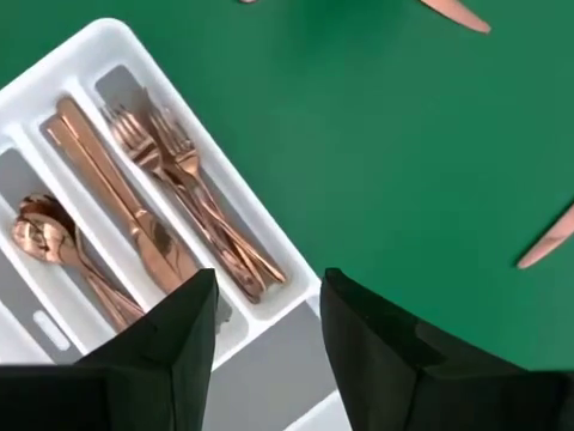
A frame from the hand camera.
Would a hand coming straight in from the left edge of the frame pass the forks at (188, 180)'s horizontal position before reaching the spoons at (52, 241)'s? no
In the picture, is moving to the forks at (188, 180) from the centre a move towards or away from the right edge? away from
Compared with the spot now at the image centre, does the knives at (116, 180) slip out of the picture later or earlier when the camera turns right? earlier
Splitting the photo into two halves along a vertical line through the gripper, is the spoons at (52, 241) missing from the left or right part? right
